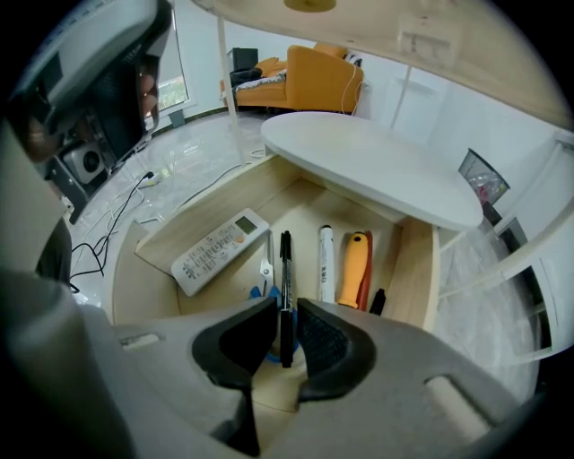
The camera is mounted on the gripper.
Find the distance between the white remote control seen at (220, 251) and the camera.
15.4 cm
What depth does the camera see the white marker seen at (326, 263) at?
15.7 cm
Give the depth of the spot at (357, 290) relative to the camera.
13.5 cm
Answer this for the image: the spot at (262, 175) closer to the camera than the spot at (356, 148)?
nope
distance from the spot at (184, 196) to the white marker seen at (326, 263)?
50.4 cm
